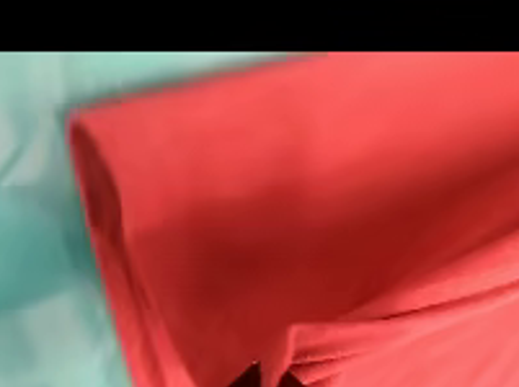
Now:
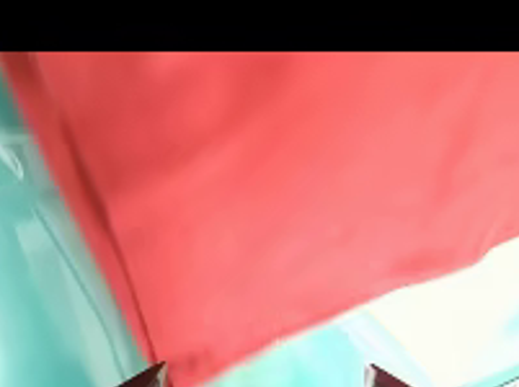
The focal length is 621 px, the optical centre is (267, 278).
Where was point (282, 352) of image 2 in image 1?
out of view
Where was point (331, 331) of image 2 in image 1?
out of view
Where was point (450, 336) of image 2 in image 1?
out of view
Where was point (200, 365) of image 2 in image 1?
out of view
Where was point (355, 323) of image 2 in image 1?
out of view
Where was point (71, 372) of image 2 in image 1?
out of view
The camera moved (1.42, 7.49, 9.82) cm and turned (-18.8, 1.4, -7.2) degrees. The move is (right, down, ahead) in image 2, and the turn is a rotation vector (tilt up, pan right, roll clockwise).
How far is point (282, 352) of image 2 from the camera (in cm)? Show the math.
Match in image 1: out of view, so can't triangulate
Depth by eye ≈ 32.4 cm
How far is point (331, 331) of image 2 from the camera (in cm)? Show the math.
Match in image 1: out of view, so can't triangulate
Depth by eye ≈ 33.1 cm
